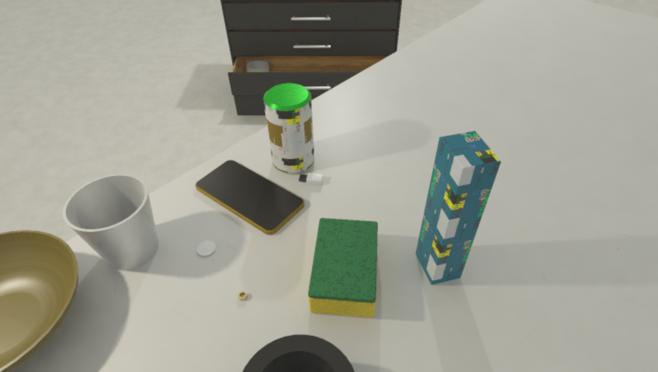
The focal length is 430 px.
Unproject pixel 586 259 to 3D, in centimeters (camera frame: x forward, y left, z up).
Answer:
(53.0, -32.0, -9.1)

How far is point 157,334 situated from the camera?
46.7cm

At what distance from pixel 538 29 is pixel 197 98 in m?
1.615

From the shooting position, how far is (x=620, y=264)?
20.60 inches

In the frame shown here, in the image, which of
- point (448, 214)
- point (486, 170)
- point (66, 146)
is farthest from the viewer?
point (66, 146)

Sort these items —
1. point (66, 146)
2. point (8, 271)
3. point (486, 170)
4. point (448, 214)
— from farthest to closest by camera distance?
point (66, 146) → point (8, 271) → point (448, 214) → point (486, 170)

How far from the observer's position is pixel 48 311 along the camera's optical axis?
484 mm

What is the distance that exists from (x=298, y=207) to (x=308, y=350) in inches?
8.95

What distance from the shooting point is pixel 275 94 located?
23.11 inches

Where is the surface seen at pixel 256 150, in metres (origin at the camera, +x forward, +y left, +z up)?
(0.693, 0.118, 0.057)

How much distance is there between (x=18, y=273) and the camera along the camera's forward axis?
1.690ft

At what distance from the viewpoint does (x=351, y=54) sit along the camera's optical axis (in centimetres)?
189.8

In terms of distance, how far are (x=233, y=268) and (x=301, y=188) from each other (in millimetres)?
160

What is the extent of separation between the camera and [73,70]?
7.751 ft

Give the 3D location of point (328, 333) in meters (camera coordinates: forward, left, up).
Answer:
(0.465, 0.000, -0.161)

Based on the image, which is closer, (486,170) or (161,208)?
(486,170)

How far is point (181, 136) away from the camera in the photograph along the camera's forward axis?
1910 mm

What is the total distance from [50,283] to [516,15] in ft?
3.639

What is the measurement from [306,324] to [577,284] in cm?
32.3

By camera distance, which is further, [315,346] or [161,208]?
[161,208]

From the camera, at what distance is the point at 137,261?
52.3 centimetres

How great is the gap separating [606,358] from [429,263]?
0.199m
